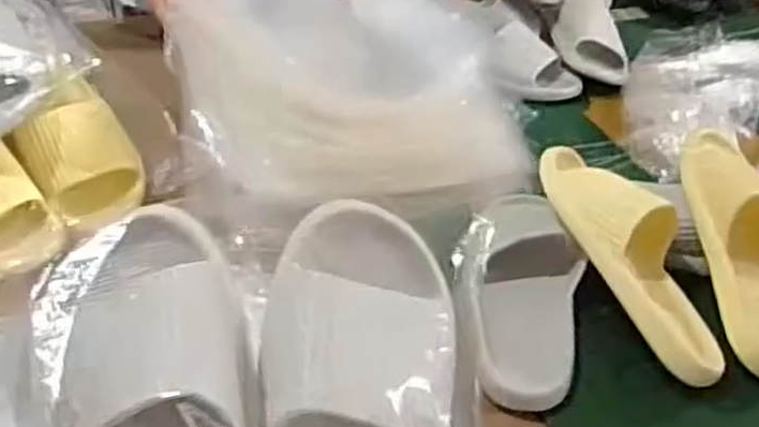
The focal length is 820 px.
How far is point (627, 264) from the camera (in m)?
0.736
